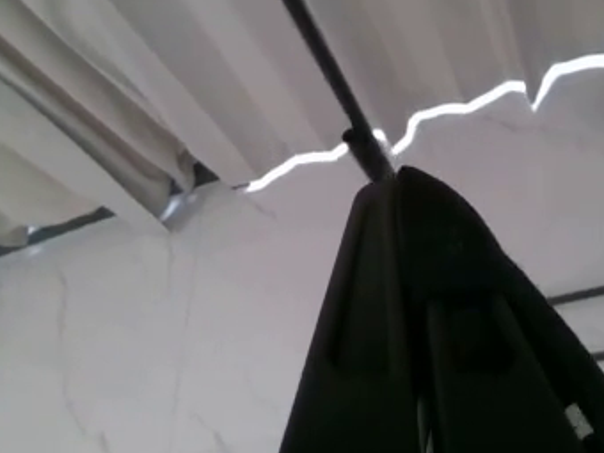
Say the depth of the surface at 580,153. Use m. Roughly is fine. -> roughly 1.42 meters
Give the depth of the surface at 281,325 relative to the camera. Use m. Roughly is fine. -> roughly 1.57 meters
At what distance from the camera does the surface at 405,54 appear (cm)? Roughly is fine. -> roughly 157 centimeters
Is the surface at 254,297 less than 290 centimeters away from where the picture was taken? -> yes
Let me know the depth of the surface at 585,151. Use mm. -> roughly 1412 millimeters
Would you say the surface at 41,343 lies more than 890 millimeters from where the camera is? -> yes
